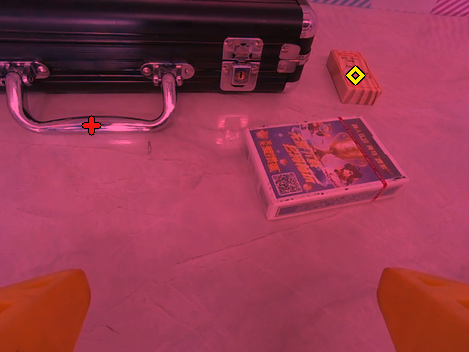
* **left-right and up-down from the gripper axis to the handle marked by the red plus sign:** 9.0 cm left and 2.1 cm up.
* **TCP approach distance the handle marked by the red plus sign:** 11.3 cm.
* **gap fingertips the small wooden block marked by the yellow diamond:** 21.8 cm.
